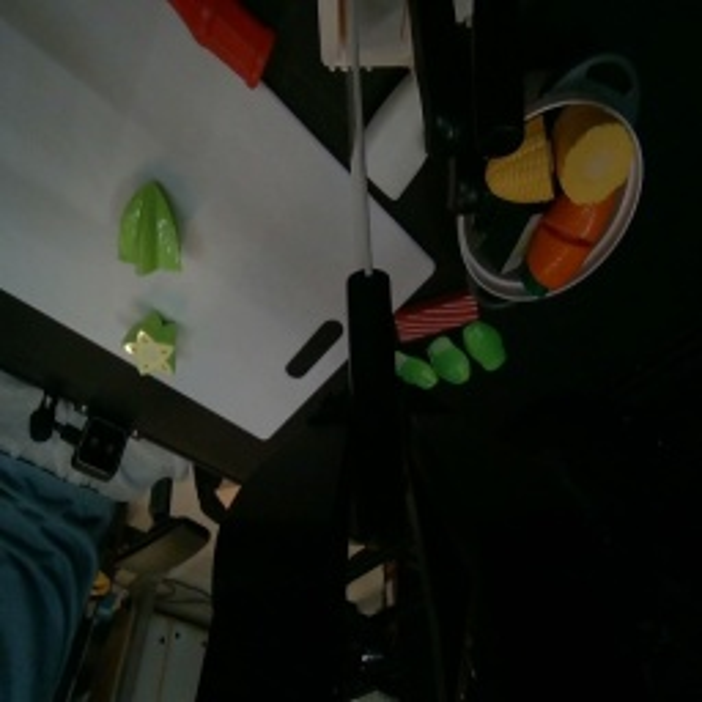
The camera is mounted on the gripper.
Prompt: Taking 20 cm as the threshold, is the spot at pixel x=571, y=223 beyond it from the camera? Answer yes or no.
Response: Yes.

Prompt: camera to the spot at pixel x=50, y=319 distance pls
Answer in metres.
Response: 0.405 m.

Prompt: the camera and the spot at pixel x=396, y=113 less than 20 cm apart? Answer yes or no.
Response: No.

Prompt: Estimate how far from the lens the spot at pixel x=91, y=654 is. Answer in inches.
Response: 97.1 in.

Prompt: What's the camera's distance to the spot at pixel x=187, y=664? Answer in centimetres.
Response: 275.0 cm.

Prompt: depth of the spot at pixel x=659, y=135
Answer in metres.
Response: 0.304 m.

